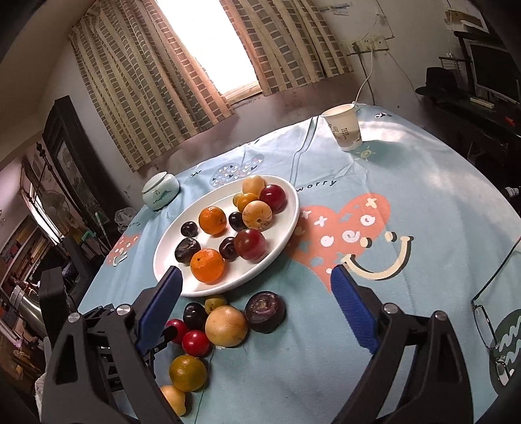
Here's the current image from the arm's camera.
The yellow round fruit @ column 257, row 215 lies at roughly 27.5 cm from the camera.
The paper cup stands 7.7 cm high.
